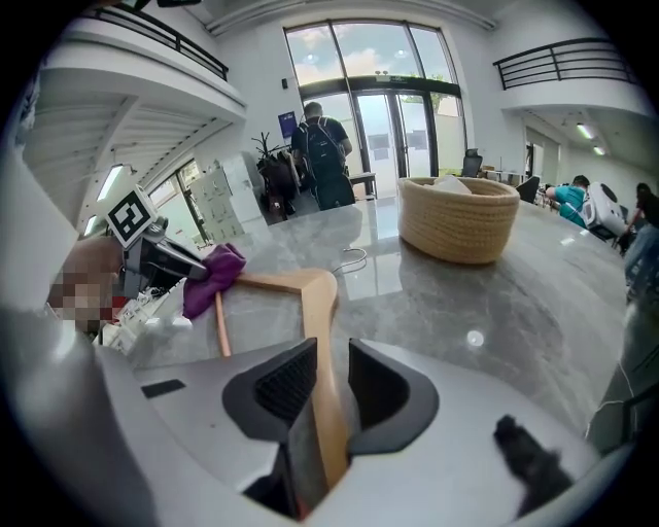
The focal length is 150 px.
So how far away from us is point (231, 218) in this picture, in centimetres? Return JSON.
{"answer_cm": 260.1}
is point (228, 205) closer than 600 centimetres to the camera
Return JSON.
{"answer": true}
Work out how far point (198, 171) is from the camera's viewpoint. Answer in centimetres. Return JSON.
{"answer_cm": 243.4}
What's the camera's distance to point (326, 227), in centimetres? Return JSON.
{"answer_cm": 39.8}
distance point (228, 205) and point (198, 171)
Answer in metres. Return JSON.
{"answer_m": 1.277}
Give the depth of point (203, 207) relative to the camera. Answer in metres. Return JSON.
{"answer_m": 2.465}
